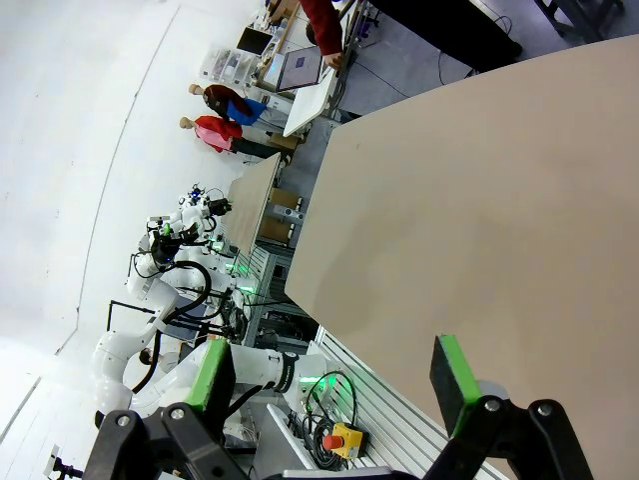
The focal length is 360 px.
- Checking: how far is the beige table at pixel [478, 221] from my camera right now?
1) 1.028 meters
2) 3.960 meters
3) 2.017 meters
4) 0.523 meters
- 4) 0.523 meters
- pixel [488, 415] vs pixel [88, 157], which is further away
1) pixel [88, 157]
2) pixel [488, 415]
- 1) pixel [88, 157]
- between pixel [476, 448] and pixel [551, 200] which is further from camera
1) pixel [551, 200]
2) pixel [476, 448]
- 1) pixel [551, 200]
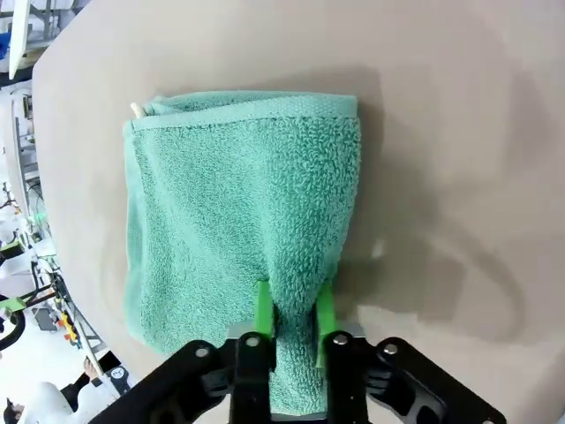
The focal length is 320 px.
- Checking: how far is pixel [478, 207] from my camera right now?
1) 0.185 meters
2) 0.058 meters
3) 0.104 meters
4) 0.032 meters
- 3) 0.104 meters
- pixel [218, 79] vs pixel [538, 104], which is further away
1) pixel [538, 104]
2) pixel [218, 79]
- 2) pixel [218, 79]
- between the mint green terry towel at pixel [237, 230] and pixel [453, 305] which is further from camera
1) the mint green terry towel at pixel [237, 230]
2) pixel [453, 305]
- 1) the mint green terry towel at pixel [237, 230]
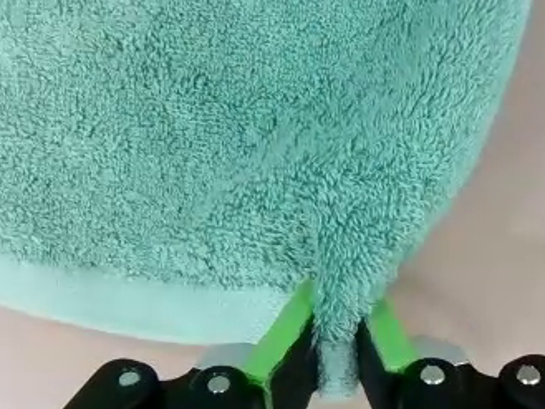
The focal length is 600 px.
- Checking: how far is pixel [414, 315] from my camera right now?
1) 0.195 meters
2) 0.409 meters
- 1) 0.195 meters
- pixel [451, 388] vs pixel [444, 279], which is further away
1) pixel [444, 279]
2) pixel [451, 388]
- 1) pixel [444, 279]
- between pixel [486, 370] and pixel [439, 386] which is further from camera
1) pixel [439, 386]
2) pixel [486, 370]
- 2) pixel [486, 370]
